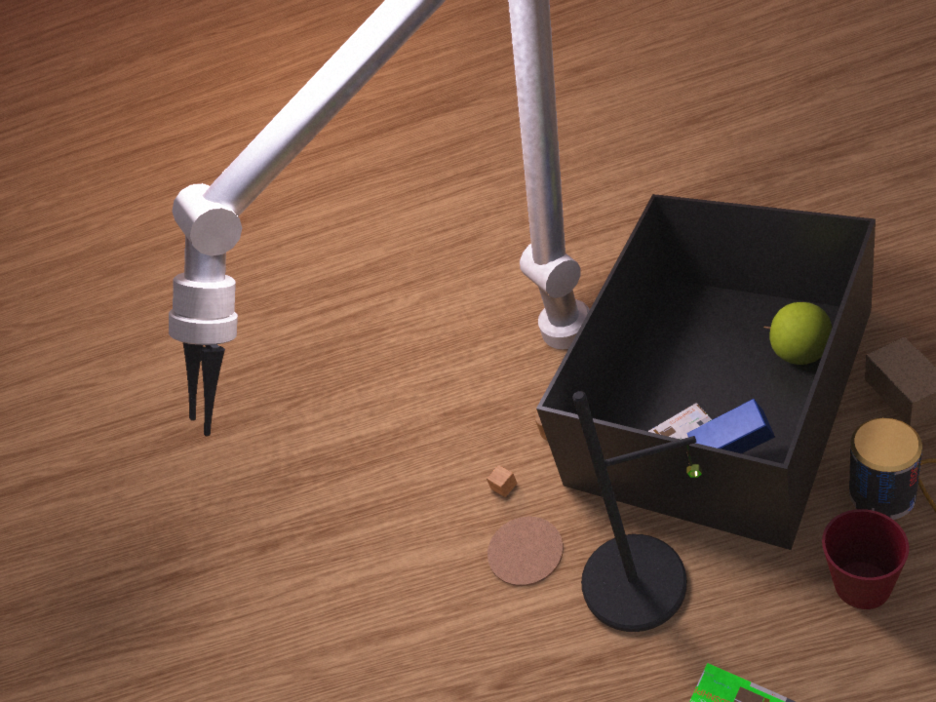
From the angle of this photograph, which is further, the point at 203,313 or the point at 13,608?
the point at 13,608

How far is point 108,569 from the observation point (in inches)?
55.24

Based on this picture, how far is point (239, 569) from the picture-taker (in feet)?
4.39

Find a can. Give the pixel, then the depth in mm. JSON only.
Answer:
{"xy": [884, 467], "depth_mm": 1059}

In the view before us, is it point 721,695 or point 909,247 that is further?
point 909,247

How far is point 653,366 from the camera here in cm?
137.9

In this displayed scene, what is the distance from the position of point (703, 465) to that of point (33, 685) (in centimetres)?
93.9

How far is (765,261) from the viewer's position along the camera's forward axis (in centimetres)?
136.1

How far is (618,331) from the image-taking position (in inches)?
52.85

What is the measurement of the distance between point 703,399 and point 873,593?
0.36 metres

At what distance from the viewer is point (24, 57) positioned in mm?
2750

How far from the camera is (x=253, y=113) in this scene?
2179mm

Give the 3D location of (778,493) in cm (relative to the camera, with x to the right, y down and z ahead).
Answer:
(34.3, 15.8, 106.3)

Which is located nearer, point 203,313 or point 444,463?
point 203,313

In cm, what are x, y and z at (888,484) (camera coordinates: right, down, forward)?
(47.0, 14.9, 107.4)

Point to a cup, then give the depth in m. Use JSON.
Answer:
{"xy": [865, 556], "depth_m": 1.096}

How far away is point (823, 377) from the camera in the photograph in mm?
1109

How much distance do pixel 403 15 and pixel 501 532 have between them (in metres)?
0.65

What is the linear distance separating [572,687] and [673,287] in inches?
25.15
